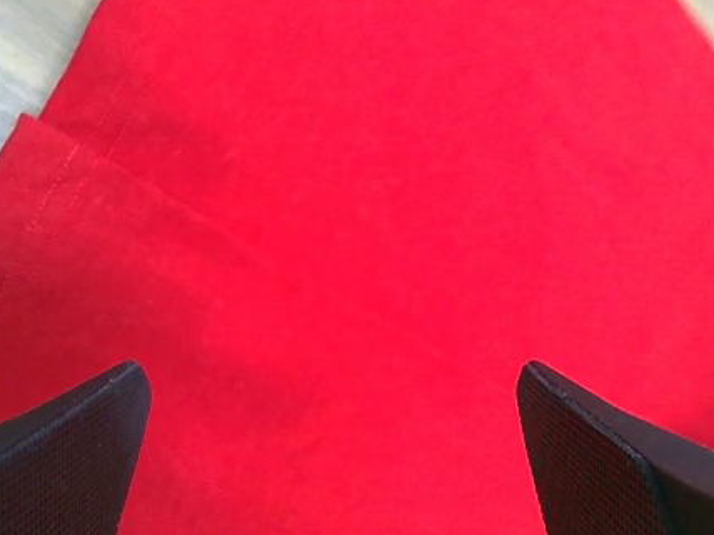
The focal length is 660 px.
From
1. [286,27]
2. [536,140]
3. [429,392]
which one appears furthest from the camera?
[536,140]

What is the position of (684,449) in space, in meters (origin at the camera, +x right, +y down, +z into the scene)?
(0.046, 0.026, 0.091)

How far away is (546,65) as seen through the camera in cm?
29.8

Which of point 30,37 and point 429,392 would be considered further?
point 429,392

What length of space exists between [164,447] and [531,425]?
4.81 inches

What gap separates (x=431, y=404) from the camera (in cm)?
26.7

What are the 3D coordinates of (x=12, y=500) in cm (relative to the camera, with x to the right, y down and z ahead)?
(-4.9, 3.3, 9.1)

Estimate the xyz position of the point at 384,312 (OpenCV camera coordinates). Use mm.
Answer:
(11, 18, 253)

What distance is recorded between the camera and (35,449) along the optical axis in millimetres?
97

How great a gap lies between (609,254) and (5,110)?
0.269 meters

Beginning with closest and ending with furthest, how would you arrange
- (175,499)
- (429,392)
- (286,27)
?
(175,499) → (286,27) → (429,392)

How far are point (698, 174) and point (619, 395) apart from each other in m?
0.136

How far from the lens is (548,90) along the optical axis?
0.299m

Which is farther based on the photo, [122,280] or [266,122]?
[266,122]

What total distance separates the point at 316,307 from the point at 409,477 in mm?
83

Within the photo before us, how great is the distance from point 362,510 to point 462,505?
0.172ft

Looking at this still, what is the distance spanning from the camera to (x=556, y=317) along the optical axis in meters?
0.307

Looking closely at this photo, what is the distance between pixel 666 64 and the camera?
34.8 cm

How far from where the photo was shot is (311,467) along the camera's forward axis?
0.774 feet

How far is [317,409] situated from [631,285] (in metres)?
0.191

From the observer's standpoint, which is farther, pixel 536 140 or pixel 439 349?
pixel 536 140

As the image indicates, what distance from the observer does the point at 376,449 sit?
9.92 inches

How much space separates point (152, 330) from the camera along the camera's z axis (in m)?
0.204
